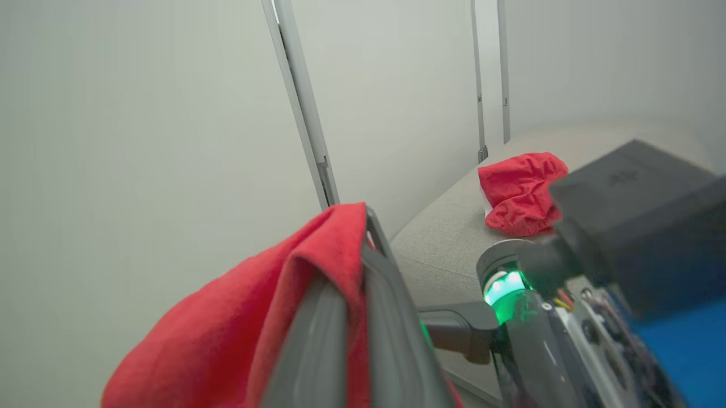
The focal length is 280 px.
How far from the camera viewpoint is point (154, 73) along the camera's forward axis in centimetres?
46.8

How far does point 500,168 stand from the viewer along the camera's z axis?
48.3 centimetres

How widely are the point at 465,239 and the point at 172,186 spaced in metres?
0.551

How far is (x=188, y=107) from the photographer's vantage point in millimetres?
514

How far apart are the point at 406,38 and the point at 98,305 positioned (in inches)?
43.16

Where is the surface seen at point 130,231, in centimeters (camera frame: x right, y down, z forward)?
(-39.9, 6.3, 46.4)

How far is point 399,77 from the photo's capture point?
3.203 ft

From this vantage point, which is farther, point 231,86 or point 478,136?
point 478,136

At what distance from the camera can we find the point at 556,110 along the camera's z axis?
126.5 cm

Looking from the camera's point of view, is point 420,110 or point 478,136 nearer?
point 420,110

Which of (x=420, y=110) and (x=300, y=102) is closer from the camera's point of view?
(x=300, y=102)

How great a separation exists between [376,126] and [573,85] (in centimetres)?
93.7

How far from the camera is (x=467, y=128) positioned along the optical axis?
1.427 metres

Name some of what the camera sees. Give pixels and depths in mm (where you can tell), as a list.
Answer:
- cloth (227,318)
- grey seat (448,237): 533 mm

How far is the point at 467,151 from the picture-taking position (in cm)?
145.6

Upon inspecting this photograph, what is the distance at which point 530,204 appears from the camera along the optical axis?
443 millimetres

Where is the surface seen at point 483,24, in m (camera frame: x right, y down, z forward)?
(0.600, -0.849, 1.351)

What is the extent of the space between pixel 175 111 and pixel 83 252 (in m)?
0.277
